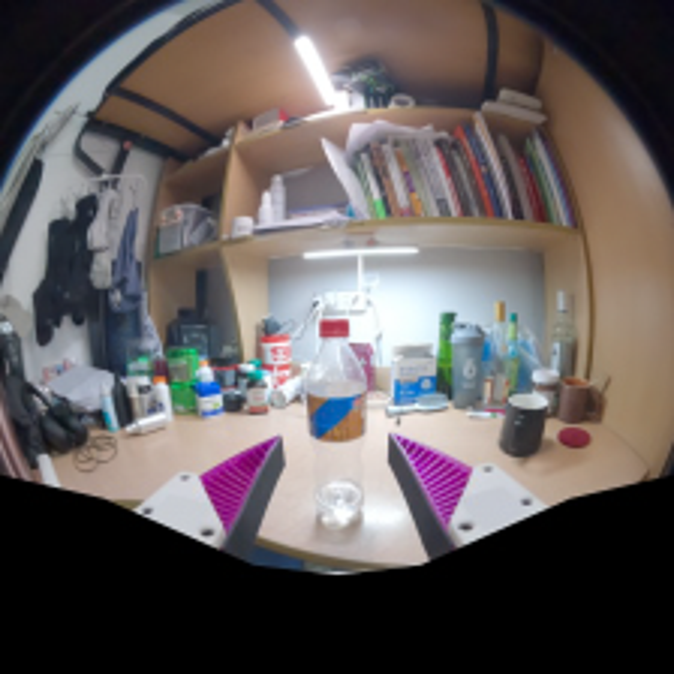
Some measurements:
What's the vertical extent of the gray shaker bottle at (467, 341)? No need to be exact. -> Roughly 0.21 m
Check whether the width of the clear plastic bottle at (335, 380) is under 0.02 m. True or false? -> False
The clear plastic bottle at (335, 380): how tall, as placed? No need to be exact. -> Roughly 0.24 m
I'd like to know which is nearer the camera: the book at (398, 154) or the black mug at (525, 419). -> The black mug
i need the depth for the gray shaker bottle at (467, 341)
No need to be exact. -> Roughly 0.61 m
